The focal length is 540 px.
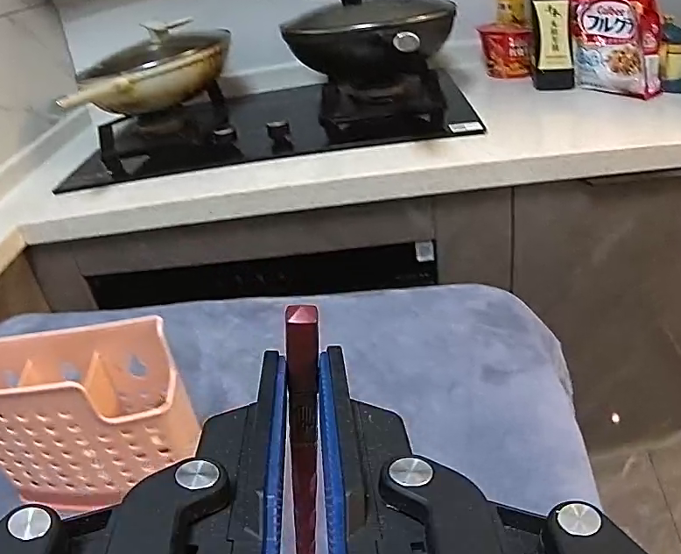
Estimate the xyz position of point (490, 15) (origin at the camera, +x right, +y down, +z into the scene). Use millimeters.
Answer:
(362, -603, 1134)

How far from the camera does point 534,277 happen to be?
83.9 centimetres

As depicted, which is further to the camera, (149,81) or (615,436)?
(615,436)

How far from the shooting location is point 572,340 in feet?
3.004

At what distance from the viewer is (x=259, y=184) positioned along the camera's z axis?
0.766 meters

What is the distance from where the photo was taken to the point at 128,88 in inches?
33.39

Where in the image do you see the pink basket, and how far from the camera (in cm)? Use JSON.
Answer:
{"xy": [73, 417], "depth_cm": 33.8}

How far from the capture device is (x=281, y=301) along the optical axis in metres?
0.627

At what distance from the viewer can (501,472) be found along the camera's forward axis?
39.3cm

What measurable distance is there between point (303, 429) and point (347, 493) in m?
0.049

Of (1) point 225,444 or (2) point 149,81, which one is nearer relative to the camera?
(1) point 225,444

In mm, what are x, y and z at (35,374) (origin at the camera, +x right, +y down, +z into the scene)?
(-245, 84, 386)

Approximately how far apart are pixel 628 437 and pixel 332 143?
3.105 feet

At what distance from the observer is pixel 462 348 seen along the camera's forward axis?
51.7 cm

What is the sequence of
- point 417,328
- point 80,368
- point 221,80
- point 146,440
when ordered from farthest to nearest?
point 221,80, point 417,328, point 80,368, point 146,440

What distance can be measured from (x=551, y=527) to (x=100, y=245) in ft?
2.851

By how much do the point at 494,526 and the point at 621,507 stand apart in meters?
1.255

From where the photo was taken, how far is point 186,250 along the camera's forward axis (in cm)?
82.5
